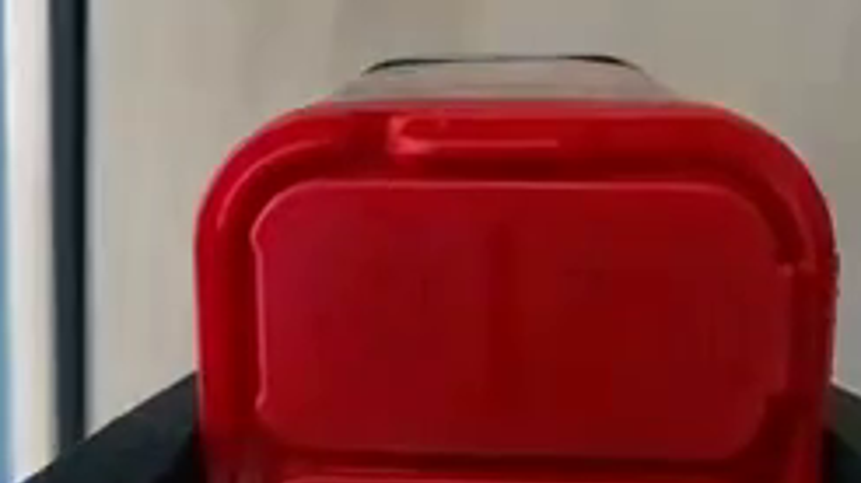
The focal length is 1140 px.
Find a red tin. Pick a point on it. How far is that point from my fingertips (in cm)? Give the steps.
Where the fingertips would meet: pixel (501, 414), depth ≈ 11.0 cm
Red tin: pixel (516, 449), depth ≈ 7.9 cm
Forward = object depth - fingertip depth = 7.9 - 11.0 = -3.1 cm
Right of the fingertips ≈ -0.2 cm
Down from the fingertips ≈ -0.3 cm
Straight-line distance = sqrt(forward^2 + right^2 + down^2) = sqrt((-3.1)^2 + (-0.2)^2 + (-0.3)^2) = 3.1 cm
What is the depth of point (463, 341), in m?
0.078
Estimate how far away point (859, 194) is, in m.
0.176
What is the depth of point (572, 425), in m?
0.078
